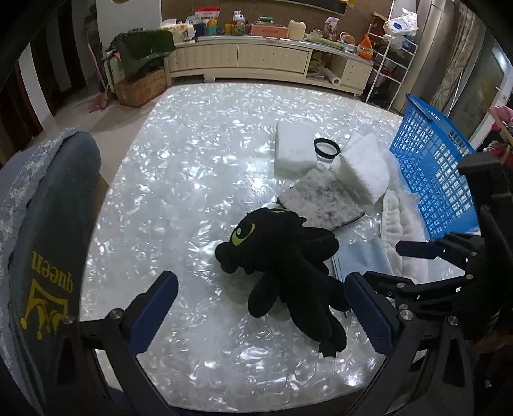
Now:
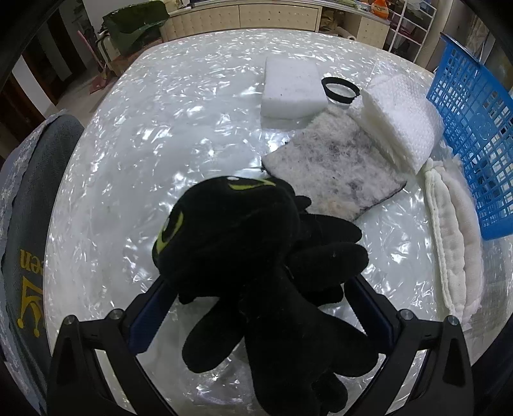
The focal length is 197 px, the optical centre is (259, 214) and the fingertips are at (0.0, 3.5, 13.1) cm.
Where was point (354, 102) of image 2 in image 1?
[334, 160]
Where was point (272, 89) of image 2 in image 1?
[282, 150]
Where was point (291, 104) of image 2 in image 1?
[294, 163]
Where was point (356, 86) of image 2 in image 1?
[337, 145]
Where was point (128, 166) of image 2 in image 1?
[182, 193]
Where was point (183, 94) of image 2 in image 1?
[216, 143]
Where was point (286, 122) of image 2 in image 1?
[290, 173]
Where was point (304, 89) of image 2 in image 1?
[303, 151]
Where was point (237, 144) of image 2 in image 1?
[262, 186]
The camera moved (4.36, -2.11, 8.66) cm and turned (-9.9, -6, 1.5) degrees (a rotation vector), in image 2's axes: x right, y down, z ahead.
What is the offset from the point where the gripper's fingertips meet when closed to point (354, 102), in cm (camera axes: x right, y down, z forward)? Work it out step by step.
Same point in image 1: (334, 160)
Lens distortion: too large to triangulate
Estimated depth ≈ 13.8 cm
Right of the camera ≈ 8.3 cm
Down from the camera ≈ -9.9 cm
From the fingertips = (right, down, depth) - fingertips = (8.3, -9.9, 13.8) - (0.0, 3.5, 13.1) = (8.3, -13.4, 0.7) cm
Is that point where the fingertips would close? no
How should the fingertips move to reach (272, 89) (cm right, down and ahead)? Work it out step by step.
Same point in image 1: (282, 150)
Lens distortion: significant, but it mostly cancels in the depth
With the camera's turn undone = (282, 150) rotated by (9.9, 6, -1.5) degrees = (304, 107)
Disparity in x = 304 - 272 = 32 px
Pixels from centre = 304 - 259 = 45 px
Depth = (focal length · move right - pixels from centre · move ahead) / disparity = (197 · 4.36 - 45 · 8.66) / 32 = (858.92 - 389.7) / 32 = 469.22 / 32 = 14.7 cm
Right of the camera ≈ 1.1 cm
Down from the camera ≈ -10.9 cm
From the fingertips = (right, down, depth) - fingertips = (1.1, -10.9, 14.7) - (0.0, 3.5, 13.1) = (1.1, -14.4, 1.6) cm
Is that point where the fingertips would close? no
